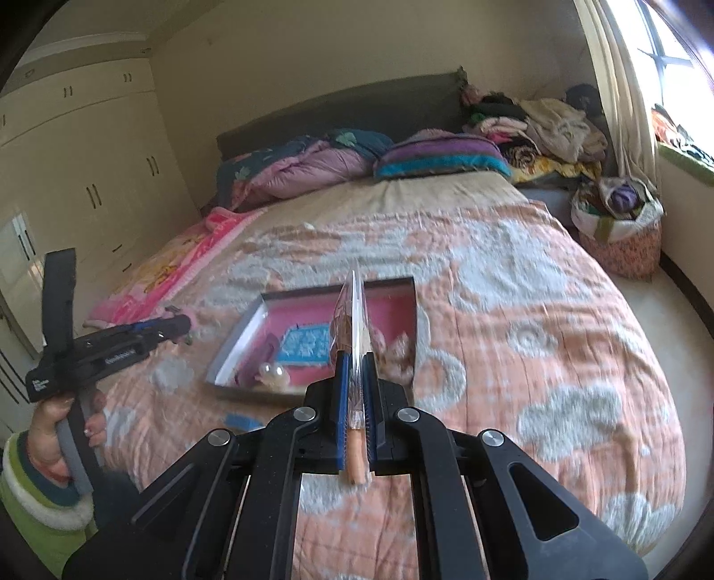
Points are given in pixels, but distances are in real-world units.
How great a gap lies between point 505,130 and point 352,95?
3.937ft

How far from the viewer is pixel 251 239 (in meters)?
0.96

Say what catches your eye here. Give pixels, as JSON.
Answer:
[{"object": "card", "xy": [354, 321]}]

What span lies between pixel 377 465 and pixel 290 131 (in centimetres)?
236.5

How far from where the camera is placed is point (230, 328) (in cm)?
51.0

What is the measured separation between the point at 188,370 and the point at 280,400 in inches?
9.47

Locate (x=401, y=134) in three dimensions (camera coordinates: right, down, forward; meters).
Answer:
(0.338, -1.159, 1.749)

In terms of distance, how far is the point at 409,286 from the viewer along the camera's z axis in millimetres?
452

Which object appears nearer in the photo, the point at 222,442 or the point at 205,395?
the point at 222,442

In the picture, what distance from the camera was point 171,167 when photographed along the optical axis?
225.6 cm

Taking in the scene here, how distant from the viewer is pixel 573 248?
1.481 ft

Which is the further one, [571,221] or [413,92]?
[413,92]

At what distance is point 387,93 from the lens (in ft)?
5.38

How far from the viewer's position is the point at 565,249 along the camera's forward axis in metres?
0.45

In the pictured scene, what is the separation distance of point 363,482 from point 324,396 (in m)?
0.21

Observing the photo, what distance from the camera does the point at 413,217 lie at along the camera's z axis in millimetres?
748

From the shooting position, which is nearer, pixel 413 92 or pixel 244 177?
pixel 244 177

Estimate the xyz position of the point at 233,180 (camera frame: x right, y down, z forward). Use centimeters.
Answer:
(-67.3, -61.9, 132.1)
